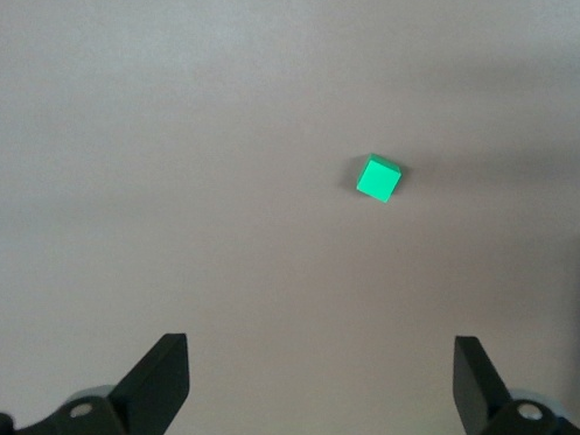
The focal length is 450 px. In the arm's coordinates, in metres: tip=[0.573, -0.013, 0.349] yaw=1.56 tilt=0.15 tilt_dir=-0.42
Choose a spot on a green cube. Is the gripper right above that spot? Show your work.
Green cube: pixel (377, 179)
Going straight down, the gripper lands at: (359, 184)
Offset right in the picture ≈ 0.019 m
Offset up in the picture ≈ 0.006 m
Picture right, in the arm's axes = (cos(yaw), sin(yaw)) = (cos(1.56), sin(1.56)) = (0.011, 1.000)
Picture up, in the arm's axes = (-sin(yaw), cos(yaw)) = (-1.000, 0.011)
Move = offset right × picture right + offset up × picture up = 0.019 × (0.011, 1.000) + 0.006 × (-1.000, 0.011) = (-0.006, 0.019) m
Goal = tip + move = (0.573, -0.013) + (-0.006, 0.019) = (0.567, 0.006) m
Length of the move = √((-0.006)² + 0.019²) = 0.01992 m
Lined up (within 0.02 m)? 0.01992 < 0.02, so yes
